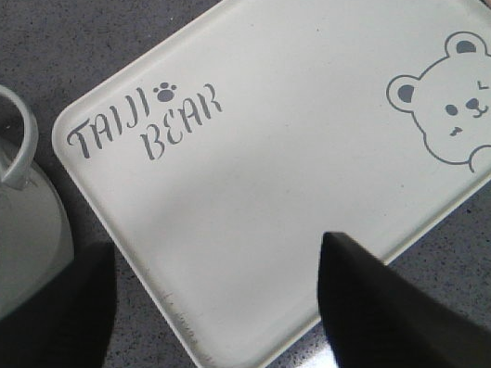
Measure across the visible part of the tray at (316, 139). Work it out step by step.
Actual size: about 26.9 cm
Opposite edges: (222, 2), (396, 256)
Apparent size = sqrt((396 - 222)^2 + (256 - 2)^2) = 308 px
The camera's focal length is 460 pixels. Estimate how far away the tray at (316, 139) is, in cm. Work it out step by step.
Distance = focal length * actual size / apparent size = 460 * 26.9 / 308 = 40.2 cm
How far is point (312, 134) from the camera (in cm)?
39.2
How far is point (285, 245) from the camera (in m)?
0.363
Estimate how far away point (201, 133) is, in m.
0.401
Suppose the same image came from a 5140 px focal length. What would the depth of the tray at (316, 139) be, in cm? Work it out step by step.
Distance = focal length * actual size / apparent size = 5140 * 26.9 / 308 = 448.9 cm
